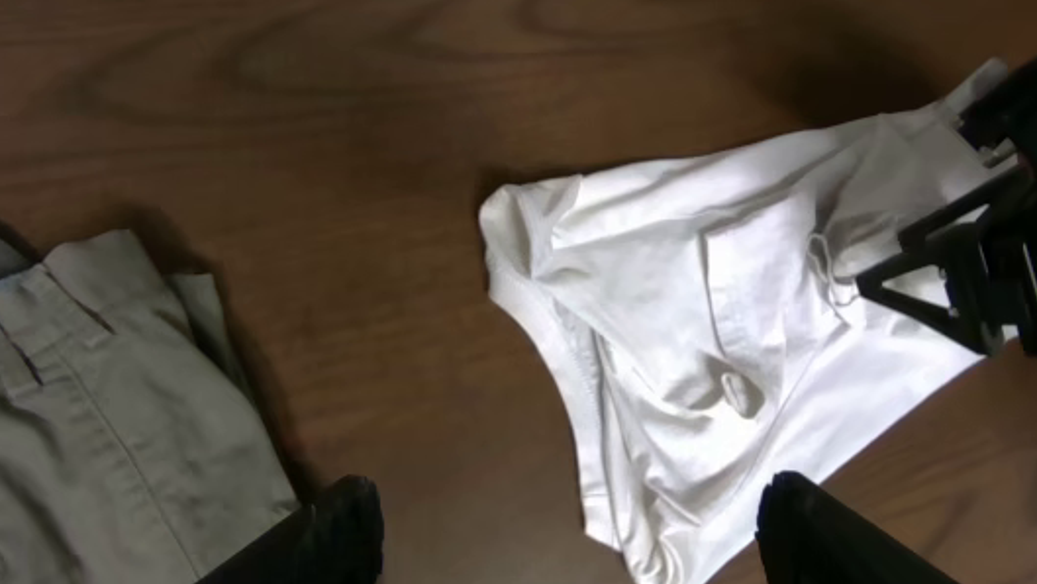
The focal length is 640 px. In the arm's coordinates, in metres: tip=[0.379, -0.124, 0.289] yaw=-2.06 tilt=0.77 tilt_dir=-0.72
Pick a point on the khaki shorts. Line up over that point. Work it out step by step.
Khaki shorts: at (112, 477)
Spot straight below the gripper: (457, 479)
Error right in the image ≈ -0.149 m
Error up in the image ≈ 0.000 m
Image right, in the arm's axes = (cos(yaw), sin(yaw)) = (cos(-2.06), sin(-2.06)) = (-0.470, -0.883)
Image up, in the arm's axes = (-sin(yaw), cos(yaw)) = (0.883, -0.470)
Move = error right · image right + error up · image up = -0.149 · (-0.470, -0.883) + 0.000 · (0.883, -0.470) = (0.070, 0.132) m
Target = tip + move = (0.379, -0.124) + (0.070, 0.132) = (0.449, 0.008) m
Distance to move = √(0.070² + 0.132²) = 0.149 m
Lined up to begin with (within 0.02 m)? 0.149 ≥ 0.02, so no
